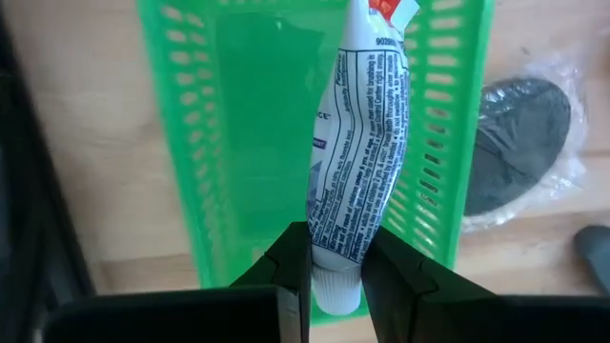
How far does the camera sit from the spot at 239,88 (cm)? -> It's 15.5 cm away.
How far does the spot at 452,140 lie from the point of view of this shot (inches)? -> Somewhere near 5.0 in.
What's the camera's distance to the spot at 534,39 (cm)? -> It's roughly 17.1 cm from the lens.
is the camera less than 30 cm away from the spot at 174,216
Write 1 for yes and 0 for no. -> 1
